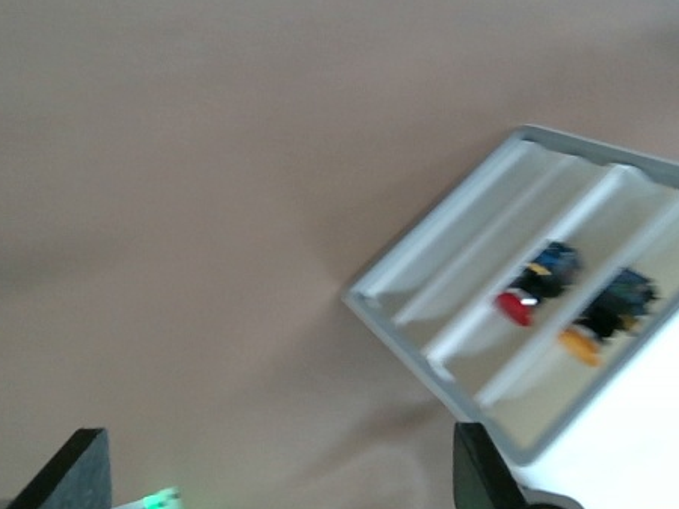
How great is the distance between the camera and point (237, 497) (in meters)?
0.732

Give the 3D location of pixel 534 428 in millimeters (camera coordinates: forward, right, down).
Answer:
(442, 144, 127)

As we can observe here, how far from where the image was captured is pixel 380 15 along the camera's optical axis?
545 mm

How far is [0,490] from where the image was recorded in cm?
58.7

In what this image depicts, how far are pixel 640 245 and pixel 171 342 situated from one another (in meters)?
0.445

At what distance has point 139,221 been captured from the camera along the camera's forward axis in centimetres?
53.1

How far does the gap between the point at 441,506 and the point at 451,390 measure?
0.516 m

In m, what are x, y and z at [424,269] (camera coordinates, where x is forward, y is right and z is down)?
(0.632, 0.091, 0.015)

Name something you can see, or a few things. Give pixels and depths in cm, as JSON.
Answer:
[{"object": "cabinet", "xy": [664, 378], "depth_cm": 44.6}]

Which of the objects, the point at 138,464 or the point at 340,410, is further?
the point at 340,410

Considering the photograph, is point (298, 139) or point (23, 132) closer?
point (23, 132)

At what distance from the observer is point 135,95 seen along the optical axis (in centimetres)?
48.3

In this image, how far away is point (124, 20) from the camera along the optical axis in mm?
455

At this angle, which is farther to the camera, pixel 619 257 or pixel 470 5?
pixel 470 5

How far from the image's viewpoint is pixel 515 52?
62.9 centimetres

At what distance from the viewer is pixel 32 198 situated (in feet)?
1.585

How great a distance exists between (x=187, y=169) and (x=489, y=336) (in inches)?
12.30

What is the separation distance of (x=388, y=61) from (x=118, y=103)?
0.852 ft
